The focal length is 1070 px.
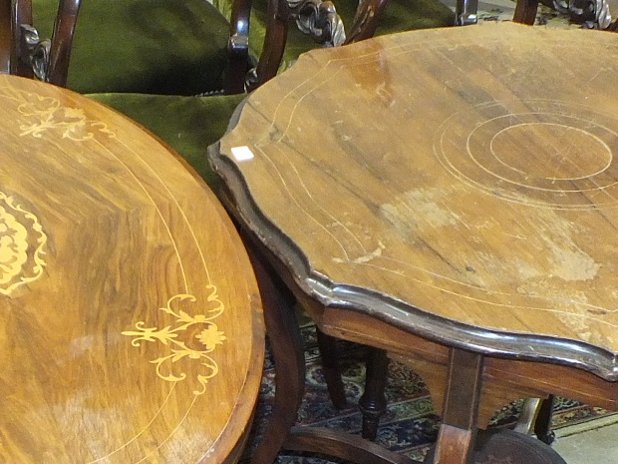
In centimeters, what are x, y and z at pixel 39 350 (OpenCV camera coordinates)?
(-28, 12, 107)

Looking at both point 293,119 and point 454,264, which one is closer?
point 454,264

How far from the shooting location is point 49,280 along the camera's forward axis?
1175mm

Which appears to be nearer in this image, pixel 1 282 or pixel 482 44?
pixel 1 282

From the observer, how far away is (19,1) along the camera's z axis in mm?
1841

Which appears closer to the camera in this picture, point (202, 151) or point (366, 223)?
point (366, 223)

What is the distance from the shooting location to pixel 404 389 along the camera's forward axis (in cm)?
214

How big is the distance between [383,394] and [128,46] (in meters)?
0.92

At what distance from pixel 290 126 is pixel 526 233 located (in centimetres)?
36

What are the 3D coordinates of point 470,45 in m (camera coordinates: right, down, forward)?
(0.24, -0.28, 1.73)

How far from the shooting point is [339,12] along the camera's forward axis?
2338 millimetres

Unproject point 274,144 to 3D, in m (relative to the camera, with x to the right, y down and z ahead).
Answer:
(-0.05, -0.11, 1.40)

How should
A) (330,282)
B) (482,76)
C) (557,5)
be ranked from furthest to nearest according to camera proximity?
(557,5)
(482,76)
(330,282)

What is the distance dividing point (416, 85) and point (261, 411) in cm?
76

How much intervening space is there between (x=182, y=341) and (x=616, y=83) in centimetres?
83

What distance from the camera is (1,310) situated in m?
1.12

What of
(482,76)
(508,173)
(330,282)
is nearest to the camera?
(330,282)

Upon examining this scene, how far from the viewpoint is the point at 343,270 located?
3.83 feet

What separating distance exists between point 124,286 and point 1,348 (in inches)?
6.7

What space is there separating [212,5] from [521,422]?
1198 millimetres

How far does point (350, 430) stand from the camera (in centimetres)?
201

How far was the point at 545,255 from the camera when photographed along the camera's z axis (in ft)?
4.01

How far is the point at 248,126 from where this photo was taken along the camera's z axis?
4.69 ft
